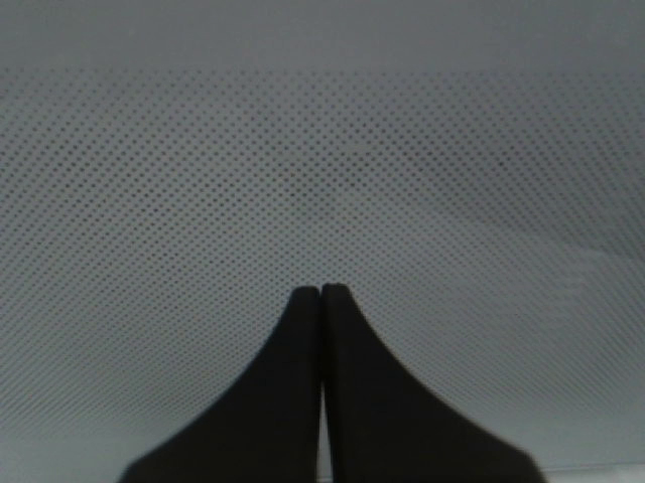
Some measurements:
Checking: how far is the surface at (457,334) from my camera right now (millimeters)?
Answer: Around 315 millimeters
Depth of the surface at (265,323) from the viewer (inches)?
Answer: Around 10.9 inches
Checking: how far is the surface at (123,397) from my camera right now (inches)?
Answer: Around 11.3 inches
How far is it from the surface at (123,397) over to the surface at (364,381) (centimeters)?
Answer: Around 25.3 centimeters
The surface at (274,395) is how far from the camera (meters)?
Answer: Around 0.074 meters
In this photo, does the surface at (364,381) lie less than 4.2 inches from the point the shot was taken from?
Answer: Yes
